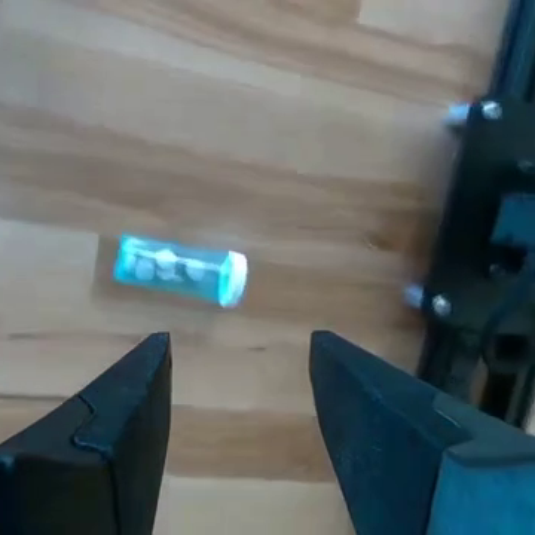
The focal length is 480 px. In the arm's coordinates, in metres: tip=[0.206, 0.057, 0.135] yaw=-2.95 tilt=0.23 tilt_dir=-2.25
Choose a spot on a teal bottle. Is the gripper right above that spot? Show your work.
Teal bottle: pixel (180, 271)
Spot straight below the gripper: (173, 245)
Error right in the picture ≈ 0.004 m
Error up in the picture ≈ -0.013 m
Picture right, in the arm's axes = (cos(yaw), sin(yaw)) = (cos(-2.95), sin(-2.95)) = (-0.982, -0.190)
Picture up, in the arm's axes = (-sin(yaw), cos(yaw)) = (0.190, -0.982)
Move = error right * picture right + error up * picture up = 0.004 * (-0.982, -0.190) + (-0.013) * (0.190, -0.982) = (-0.006, 0.012) m
Target = tip + move = (0.206, 0.057) + (-0.006, 0.012) = (0.200, 0.069) m
Length of the move = sqrt((-0.006)^2 + 0.012^2) = 0.013 m
Lined up (within 0.02 m)? 0.013 < 0.02, so yes
